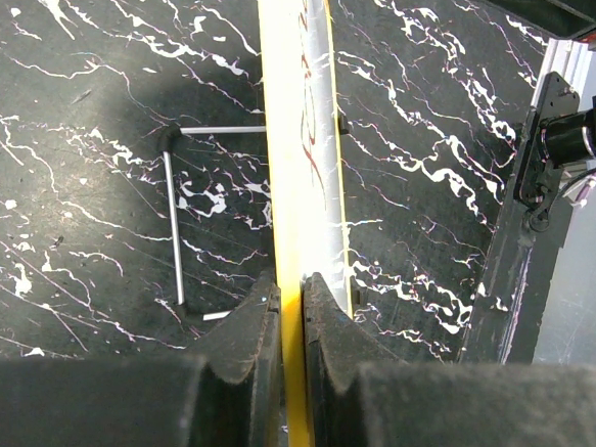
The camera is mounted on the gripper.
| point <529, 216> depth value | 55.8cm |
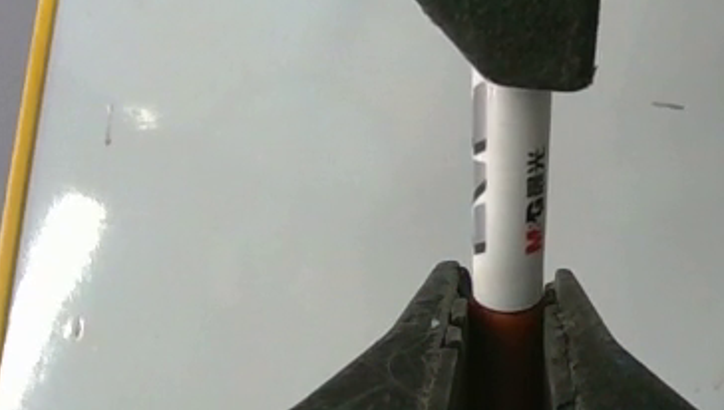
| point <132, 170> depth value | 30.1cm |
